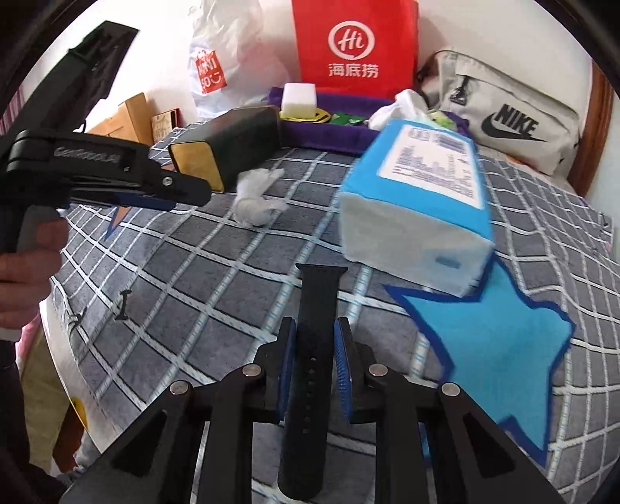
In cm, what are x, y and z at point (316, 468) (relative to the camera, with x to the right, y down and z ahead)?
(0.0, 9.4, 8.0)

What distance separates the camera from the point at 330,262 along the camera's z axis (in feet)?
0.520

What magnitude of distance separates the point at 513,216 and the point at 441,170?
0.444ft

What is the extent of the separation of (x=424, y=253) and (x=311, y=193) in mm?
124

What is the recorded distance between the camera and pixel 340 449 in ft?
0.285

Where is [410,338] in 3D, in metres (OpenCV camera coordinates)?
(0.052, 0.041, 0.119)

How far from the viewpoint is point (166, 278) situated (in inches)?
6.22

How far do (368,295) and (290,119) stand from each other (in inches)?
11.05

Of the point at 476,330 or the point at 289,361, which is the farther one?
the point at 476,330

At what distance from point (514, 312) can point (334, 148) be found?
0.248 m

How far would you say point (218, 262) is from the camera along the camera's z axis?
6.50 inches

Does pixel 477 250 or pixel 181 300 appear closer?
pixel 477 250

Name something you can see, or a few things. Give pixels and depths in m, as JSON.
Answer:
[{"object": "checked bedspread", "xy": [186, 295], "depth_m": 0.148}, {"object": "black silicone watch strap", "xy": [316, 306], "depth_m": 0.132}, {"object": "purple cloth tray", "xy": [329, 134], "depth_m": 0.249}]

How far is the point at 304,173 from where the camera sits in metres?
0.237

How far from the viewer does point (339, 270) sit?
15.1 cm

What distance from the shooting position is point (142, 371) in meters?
0.111

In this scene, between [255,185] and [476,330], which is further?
[255,185]

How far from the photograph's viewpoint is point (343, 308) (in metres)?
0.134
